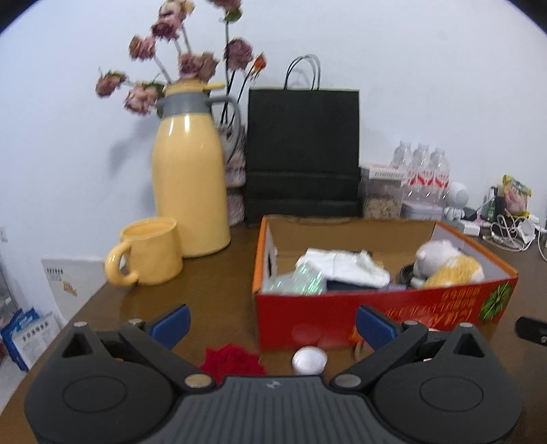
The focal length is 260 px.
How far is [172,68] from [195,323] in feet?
2.215

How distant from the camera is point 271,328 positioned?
0.218m

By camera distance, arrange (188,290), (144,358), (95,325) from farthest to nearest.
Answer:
(188,290)
(95,325)
(144,358)

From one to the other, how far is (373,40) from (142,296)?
0.818 metres

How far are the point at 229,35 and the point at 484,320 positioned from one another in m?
0.822

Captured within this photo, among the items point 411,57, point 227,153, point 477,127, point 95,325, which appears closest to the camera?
point 95,325

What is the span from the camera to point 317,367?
20.3 centimetres

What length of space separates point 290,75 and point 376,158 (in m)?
0.326

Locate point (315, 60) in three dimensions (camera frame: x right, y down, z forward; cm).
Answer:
(10.9, -49.3, 53.3)

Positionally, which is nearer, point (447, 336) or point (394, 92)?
point (447, 336)

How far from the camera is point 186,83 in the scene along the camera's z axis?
0.354 meters

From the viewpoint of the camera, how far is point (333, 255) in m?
0.325

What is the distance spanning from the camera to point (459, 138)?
58.6 centimetres

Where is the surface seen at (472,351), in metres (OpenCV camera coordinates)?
(0.075, 0.040, 0.068)

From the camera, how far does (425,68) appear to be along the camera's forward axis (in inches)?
20.20

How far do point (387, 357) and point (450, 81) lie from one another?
34.31 inches

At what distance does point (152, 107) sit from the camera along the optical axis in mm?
408

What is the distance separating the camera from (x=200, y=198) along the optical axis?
1.357 feet

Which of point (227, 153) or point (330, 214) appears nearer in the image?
point (227, 153)

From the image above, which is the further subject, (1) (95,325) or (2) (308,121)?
(2) (308,121)

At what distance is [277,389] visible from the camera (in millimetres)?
57

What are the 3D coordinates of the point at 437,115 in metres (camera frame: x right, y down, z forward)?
(0.487, -0.391, 0.568)

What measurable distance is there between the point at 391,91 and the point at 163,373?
770 millimetres
